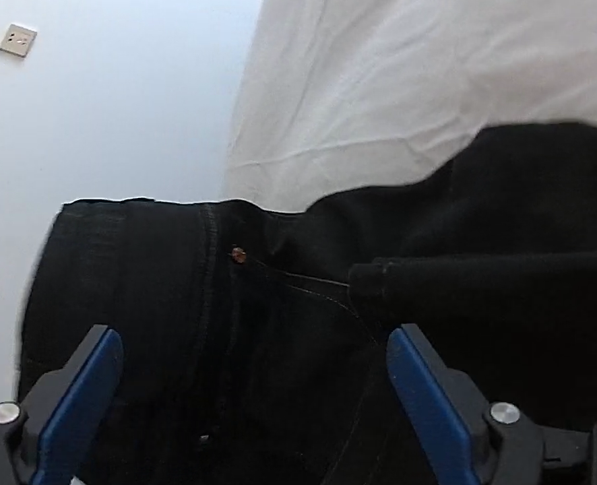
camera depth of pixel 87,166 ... 94.0 centimeters
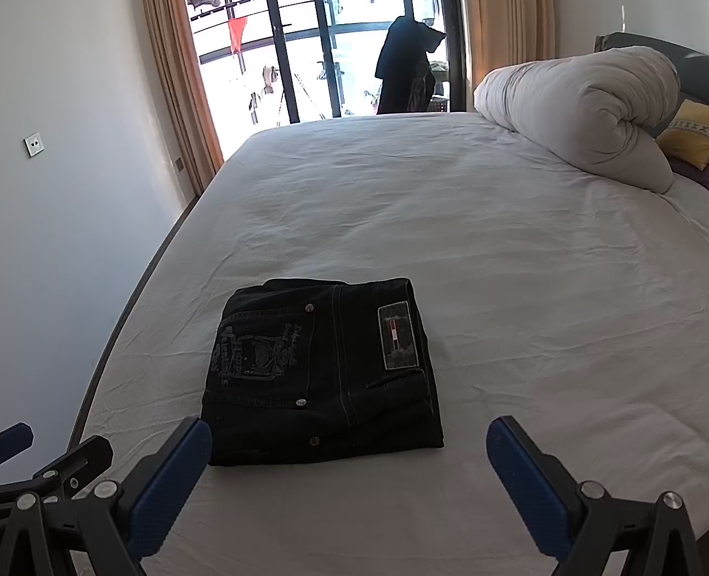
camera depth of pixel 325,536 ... 21.8 centimeters
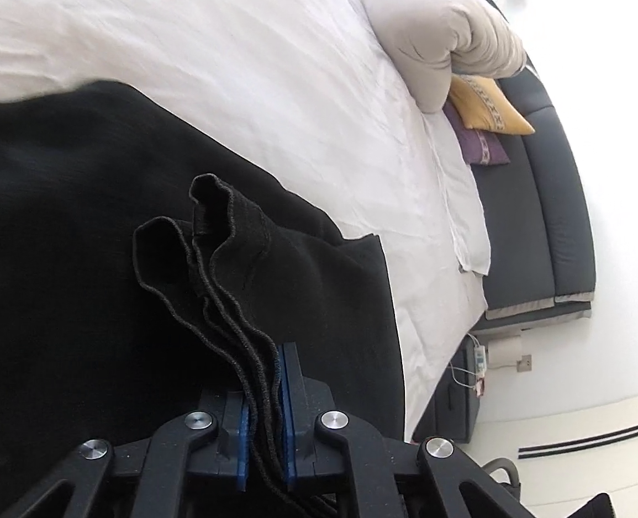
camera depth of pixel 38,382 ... 6.6 centimeters
